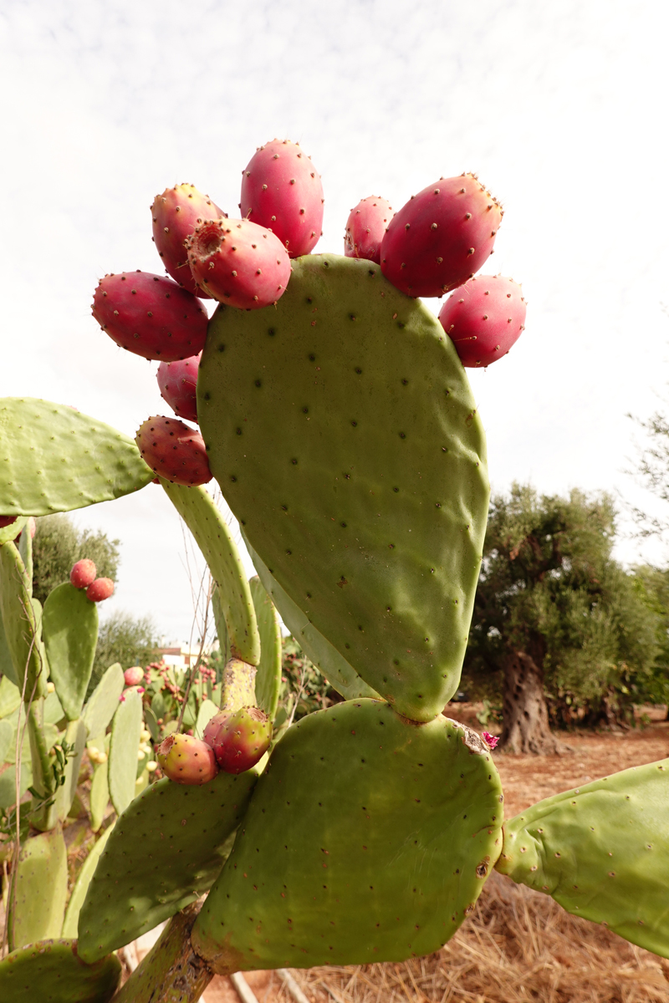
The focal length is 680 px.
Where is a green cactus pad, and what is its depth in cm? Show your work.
Position in the image: (354, 467)
Edges: (294, 262), (434, 712)
Size in pixels = sqrt((434 - 294)**2 + (712 - 262)**2) = 471 px
Actual size ~ 32.3 cm
Depth = focal length * actual size / size in pixels = 680 * 32.3 / 471 = 46.6 cm
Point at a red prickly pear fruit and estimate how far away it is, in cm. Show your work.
Position in the image: (441, 236)
Edges: (393, 285), (486, 190)
Size in pixels = sqrt((486 - 393)**2 + (285 - 190)**2) = 133 px
Actual size ~ 7.7 cm
Depth = focal length * actual size / size in pixels = 680 * 7.7 / 133 = 39.4 cm
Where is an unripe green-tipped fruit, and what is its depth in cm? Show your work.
Position in the image: (242, 739)
Edges: (225, 771), (261, 710)
Size in pixels = sqrt((261 - 225)**2 + (771 - 710)**2) = 71 px
Actual size ~ 5.4 cm
Depth = focal length * actual size / size in pixels = 680 * 5.4 / 71 = 51.7 cm
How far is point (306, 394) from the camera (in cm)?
45.7
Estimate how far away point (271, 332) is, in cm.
43.8
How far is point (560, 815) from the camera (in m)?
0.56
